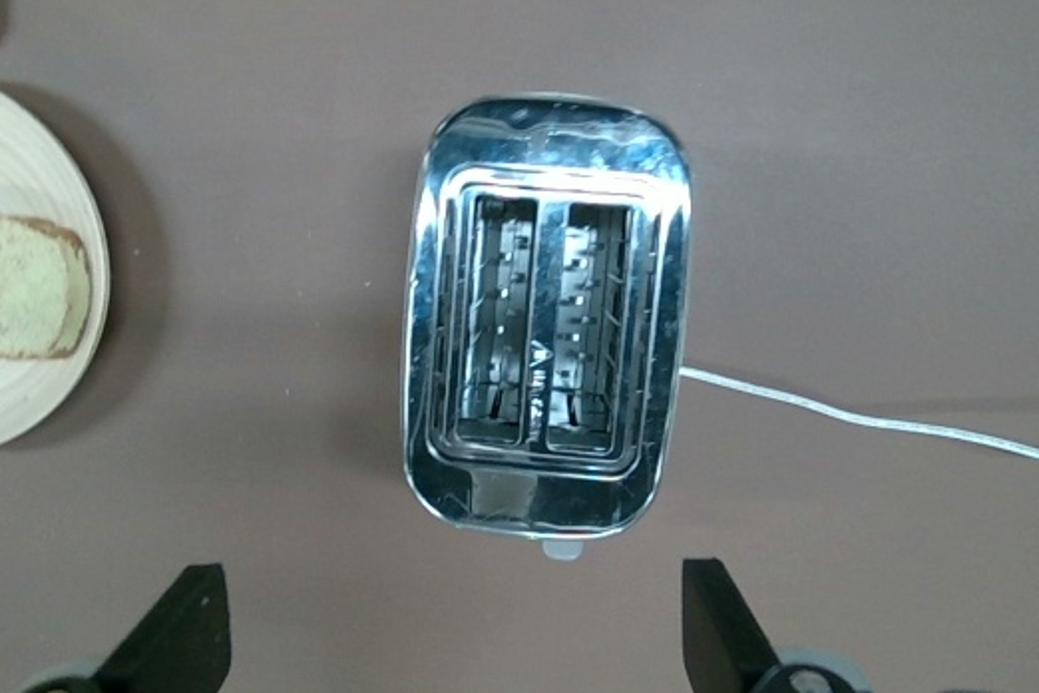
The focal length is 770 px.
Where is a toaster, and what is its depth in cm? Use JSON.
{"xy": [552, 331], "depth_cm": 43.2}
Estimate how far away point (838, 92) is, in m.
0.582
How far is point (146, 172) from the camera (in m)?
0.616
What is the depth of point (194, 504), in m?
0.638
